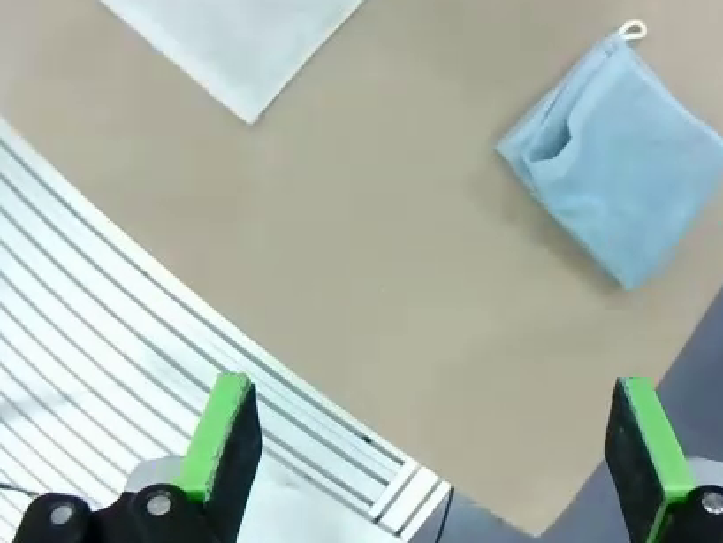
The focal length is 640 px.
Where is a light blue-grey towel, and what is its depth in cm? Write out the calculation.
Pixel: (608, 152)
Endpoints: (552, 90), (687, 228)
Size in the image = √((687 − 552)² + (228 − 90)²) = 193 px
Real size ≈ 18.2 cm
Depth = focal length × real size ÷ size in the image = 640 × 18.2 ÷ 193 = 60.4 cm
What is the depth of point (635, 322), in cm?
58.4
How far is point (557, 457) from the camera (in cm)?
56.4
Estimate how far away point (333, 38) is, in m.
0.56
